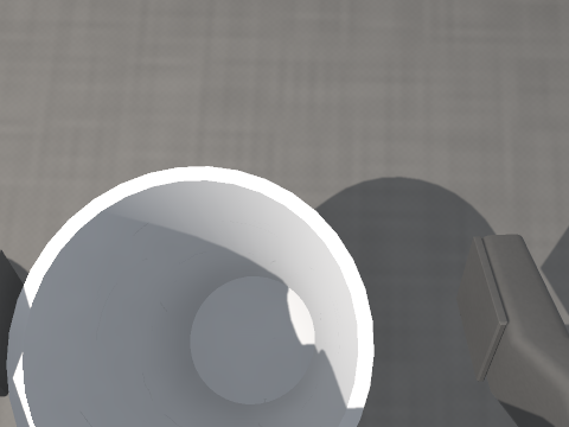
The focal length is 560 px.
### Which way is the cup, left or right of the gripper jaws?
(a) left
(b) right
a

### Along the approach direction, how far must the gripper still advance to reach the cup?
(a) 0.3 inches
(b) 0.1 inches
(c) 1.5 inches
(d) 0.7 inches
c

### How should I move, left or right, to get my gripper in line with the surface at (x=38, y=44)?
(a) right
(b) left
b

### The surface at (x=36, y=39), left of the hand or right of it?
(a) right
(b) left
b

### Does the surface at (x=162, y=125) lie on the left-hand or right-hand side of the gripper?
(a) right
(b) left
b

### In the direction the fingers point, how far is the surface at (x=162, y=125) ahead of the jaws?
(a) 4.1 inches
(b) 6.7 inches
a

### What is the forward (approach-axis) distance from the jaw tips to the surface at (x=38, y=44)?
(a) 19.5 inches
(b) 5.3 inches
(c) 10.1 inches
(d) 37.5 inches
b

